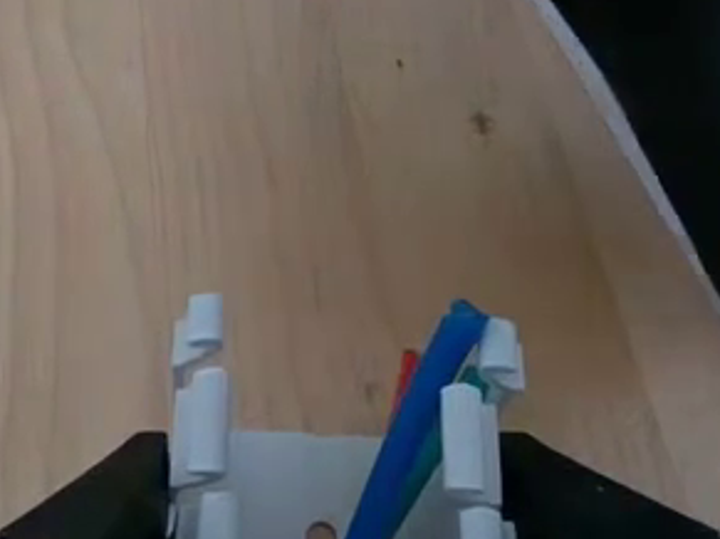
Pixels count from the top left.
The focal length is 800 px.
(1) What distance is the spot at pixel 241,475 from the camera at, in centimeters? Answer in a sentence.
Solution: The distance between the lens and the spot at pixel 241,475 is 12.5 cm.
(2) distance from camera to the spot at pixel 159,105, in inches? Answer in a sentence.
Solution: Looking through the camera, the spot at pixel 159,105 is about 6.4 in away.
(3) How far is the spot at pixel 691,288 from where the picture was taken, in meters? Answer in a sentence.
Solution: From where the picture was taken, the spot at pixel 691,288 is about 0.158 m away.
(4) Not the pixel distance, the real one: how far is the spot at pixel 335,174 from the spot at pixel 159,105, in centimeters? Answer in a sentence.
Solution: The straight-line distance between the spot at pixel 335,174 and the spot at pixel 159,105 is 3.9 cm.
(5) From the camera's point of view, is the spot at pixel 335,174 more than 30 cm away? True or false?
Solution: False.
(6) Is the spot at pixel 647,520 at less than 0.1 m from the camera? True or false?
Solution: True.
